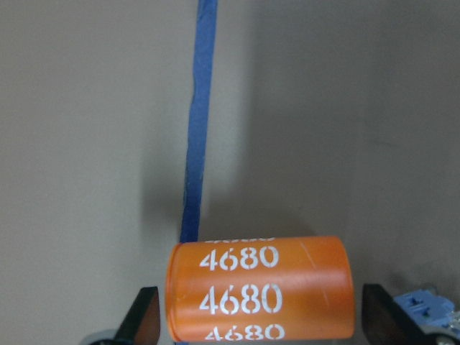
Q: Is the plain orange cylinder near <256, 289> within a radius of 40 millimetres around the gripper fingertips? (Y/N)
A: Y
